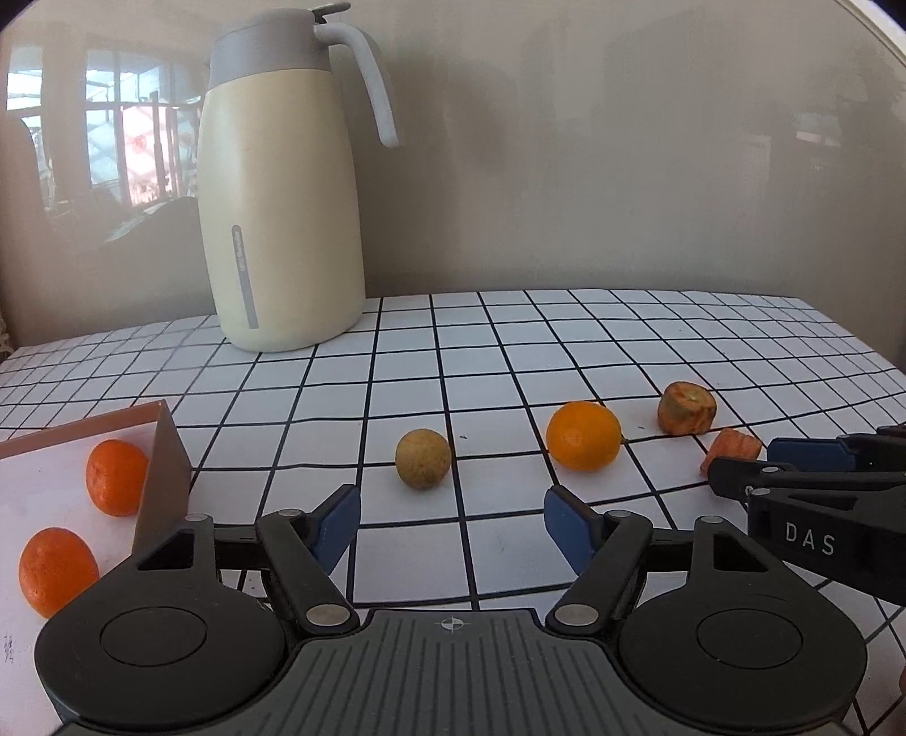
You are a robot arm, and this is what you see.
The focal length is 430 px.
> What depth does the camera see the orange carrot chunk at? (Unit: m)
0.175 meters.
> which is nearer, the brown box or the cream thermos jug
The brown box.
> The small brown round fruit: how wide? (Unit: m)
0.025 meters.
